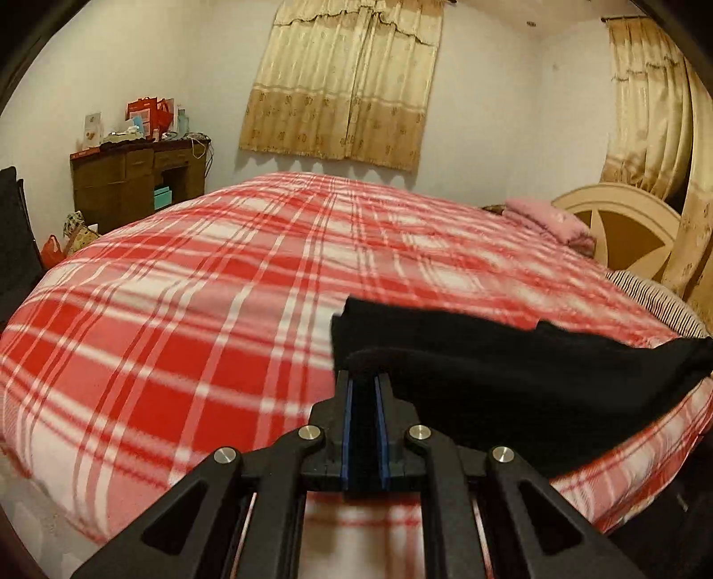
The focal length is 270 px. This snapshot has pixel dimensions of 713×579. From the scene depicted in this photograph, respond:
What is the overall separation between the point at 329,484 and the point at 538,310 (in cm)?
39.6

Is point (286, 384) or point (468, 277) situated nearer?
point (286, 384)

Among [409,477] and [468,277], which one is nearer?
[409,477]

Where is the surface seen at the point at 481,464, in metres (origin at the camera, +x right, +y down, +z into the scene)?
(0.036, 0.045, 0.065)

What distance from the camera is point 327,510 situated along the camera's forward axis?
102 millimetres

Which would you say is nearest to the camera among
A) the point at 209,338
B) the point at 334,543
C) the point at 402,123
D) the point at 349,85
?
the point at 334,543

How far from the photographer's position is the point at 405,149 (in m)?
1.969

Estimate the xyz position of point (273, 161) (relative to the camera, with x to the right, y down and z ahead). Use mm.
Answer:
(-723, -1251, 2010)

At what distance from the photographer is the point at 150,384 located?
0.115 m

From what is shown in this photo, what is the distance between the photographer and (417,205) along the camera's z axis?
0.925 metres

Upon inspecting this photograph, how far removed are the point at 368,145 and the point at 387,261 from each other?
6.609 feet

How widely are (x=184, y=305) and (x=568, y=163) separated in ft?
7.528

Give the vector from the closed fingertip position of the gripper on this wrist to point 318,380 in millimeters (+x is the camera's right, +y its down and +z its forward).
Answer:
(-24, 8, 31)

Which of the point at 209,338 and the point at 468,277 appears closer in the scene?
the point at 209,338

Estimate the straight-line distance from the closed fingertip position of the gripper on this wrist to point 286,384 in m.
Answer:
0.047

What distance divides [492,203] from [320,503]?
2.706 m

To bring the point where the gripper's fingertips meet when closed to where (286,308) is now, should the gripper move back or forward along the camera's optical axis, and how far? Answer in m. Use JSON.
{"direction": "forward", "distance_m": 0.074}

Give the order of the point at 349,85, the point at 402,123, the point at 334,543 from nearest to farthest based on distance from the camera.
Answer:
the point at 334,543
the point at 349,85
the point at 402,123

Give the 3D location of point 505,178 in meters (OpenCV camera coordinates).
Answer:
(1.364, -1.216, 2.096)

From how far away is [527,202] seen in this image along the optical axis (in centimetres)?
134.9

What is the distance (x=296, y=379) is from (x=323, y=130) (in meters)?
2.244

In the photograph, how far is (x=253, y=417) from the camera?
5.01 inches

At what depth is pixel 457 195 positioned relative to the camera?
2.214 metres

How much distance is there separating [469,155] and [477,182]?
10.63 inches

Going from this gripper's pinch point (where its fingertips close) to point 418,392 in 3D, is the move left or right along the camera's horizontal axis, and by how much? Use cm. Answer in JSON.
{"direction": "right", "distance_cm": 2.9}

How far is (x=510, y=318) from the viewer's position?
29.8 cm

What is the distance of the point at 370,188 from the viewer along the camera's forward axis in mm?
1105
